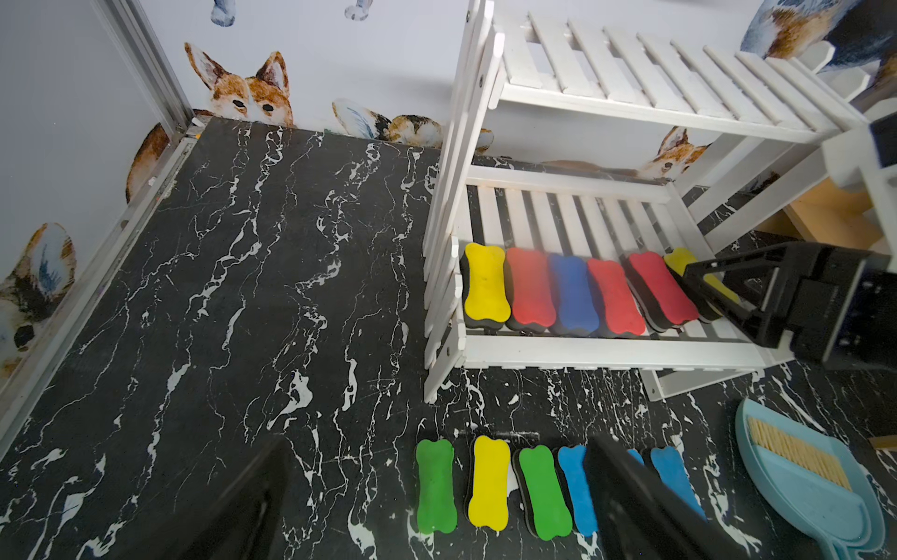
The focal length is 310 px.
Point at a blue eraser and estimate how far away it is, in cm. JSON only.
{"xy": [577, 321], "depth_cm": 25.3}
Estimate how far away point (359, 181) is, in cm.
50.6
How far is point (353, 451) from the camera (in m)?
0.317
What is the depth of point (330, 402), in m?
0.336
